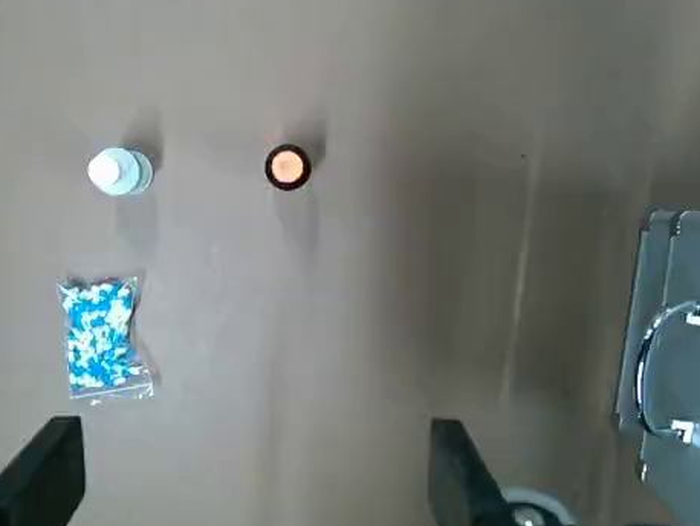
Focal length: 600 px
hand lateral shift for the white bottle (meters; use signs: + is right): -0.161
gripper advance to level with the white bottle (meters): 0.403
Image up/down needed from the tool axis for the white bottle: up
